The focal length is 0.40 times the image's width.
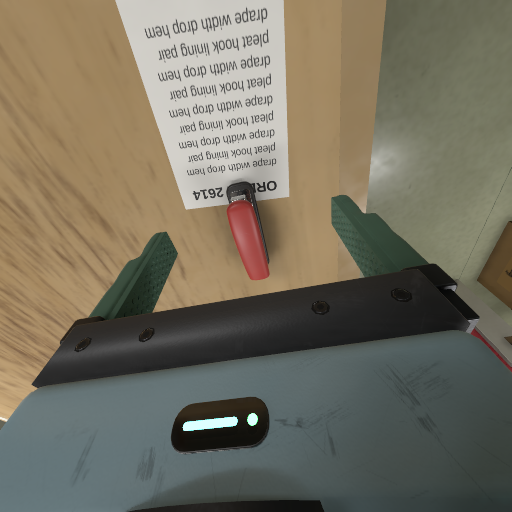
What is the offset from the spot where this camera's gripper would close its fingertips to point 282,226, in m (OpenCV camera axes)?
(0.046, -0.026, 0.189)

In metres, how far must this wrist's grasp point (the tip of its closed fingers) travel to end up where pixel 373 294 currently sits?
0.10

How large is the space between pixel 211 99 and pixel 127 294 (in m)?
0.24

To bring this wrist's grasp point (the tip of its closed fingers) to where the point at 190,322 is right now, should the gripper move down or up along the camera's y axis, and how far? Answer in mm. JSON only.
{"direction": "down", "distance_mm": 39}

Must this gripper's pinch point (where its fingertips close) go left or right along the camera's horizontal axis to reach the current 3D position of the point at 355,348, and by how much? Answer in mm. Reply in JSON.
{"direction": "right", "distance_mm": 27}

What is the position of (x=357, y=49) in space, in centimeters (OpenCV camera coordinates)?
(10.2, -20.7, 22.1)

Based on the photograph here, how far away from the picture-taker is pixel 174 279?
0.40 meters

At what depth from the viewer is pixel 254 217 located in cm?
26.8

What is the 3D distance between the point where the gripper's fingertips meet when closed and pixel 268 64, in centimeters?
19.3

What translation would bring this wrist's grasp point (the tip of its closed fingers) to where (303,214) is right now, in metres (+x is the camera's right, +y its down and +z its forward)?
(0.076, -0.042, 0.178)

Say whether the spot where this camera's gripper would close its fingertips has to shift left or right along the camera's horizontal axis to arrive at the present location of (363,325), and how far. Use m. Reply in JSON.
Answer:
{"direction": "right", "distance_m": 0.031}

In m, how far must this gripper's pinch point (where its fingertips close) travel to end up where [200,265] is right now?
0.25

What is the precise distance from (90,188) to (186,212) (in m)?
0.13

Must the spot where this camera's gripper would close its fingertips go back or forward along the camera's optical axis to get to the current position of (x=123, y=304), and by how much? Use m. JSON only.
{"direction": "back", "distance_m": 0.052}

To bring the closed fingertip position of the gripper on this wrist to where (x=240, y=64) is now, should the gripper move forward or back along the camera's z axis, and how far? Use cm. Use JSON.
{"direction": "forward", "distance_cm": 7.4}

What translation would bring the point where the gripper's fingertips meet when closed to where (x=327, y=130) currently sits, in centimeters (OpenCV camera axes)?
(9.0, -13.0, 11.2)

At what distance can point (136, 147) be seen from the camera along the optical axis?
0.27 m

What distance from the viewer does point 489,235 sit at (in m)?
1.39

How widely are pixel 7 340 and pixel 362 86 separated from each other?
81.8 cm

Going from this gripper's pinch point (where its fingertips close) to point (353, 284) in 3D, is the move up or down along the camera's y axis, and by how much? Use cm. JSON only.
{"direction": "down", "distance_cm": 2.8}
